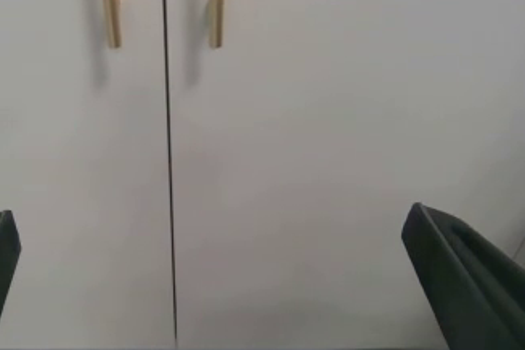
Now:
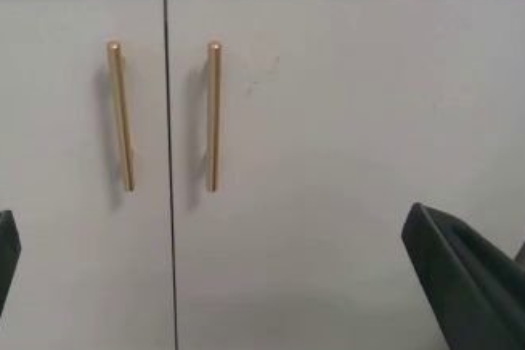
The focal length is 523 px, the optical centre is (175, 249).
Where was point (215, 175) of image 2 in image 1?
[219, 33]
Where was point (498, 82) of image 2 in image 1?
out of view
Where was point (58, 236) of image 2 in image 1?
[33, 126]
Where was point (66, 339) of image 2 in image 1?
[47, 268]
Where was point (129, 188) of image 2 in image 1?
[115, 45]
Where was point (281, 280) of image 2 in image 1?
[295, 187]
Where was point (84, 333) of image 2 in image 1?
[67, 259]
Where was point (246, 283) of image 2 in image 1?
[254, 191]
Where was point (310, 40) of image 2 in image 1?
out of view
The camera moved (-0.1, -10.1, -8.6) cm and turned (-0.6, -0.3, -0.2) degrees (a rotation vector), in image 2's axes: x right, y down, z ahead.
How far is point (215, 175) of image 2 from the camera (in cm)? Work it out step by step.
Match in image 1: (219, 33)
Lens distortion: small
Without the rotation = (219, 33) rotated by (0.6, 0.3, 0.2) degrees = (223, 27)
Parallax in y = 27 − 175 = -148 px
Pixels from centre = 27 − 249 = -222 px
Depth = (focal length × move down − pixels from centre × move ahead) ÷ parallax = (523 × (-10.1) − (-222) × (-8.6)) ÷ (-148) = (-5282.3 − 1909.2) ÷ (-148) = -7191.5 ÷ (-148) = 48.6 cm
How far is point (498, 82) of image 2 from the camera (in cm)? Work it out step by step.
Match in image 1: out of view, so can't triangulate
Depth ≈ 43.0 cm
